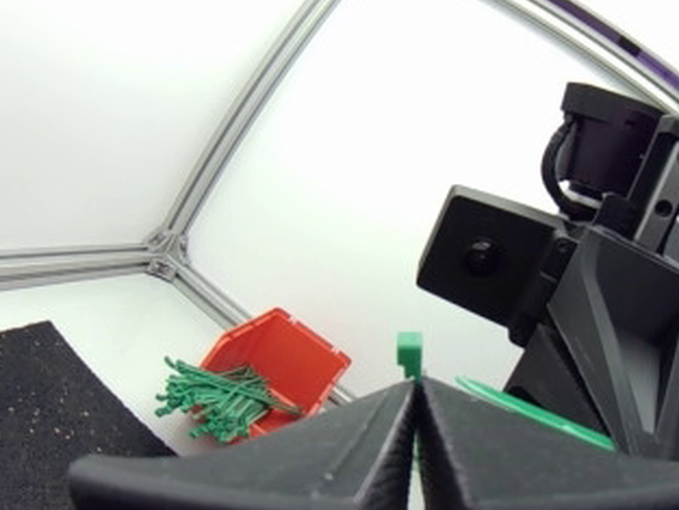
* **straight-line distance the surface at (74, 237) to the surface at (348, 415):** 0.750 m.
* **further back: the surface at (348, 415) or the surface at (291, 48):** The surface at (291, 48).
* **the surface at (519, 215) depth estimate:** 0.183 m.
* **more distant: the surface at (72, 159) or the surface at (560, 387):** The surface at (72, 159).
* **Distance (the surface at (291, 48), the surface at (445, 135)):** 0.317 m.
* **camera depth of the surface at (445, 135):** 0.786 m.
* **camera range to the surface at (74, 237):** 0.696 m.
